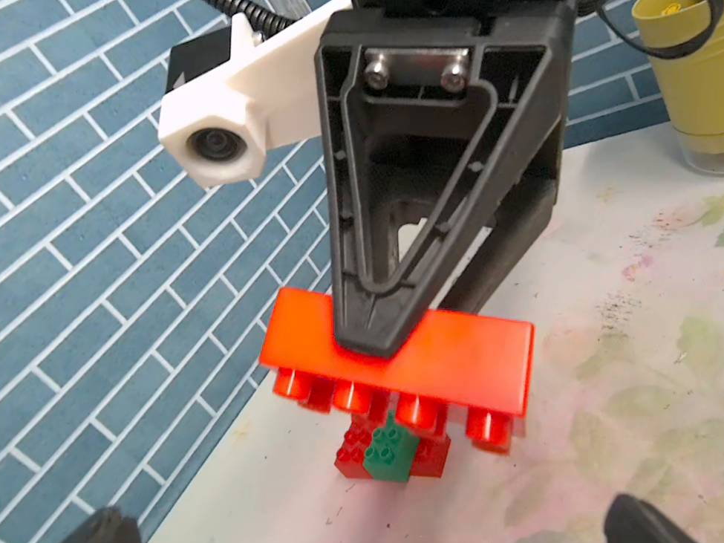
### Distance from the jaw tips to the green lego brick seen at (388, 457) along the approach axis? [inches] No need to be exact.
Roughly 8 inches ahead of the tips.

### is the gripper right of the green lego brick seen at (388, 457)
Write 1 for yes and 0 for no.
0

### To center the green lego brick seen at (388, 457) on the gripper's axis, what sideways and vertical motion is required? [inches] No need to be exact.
Move the gripper 1 inch to the right and 9 inches down.

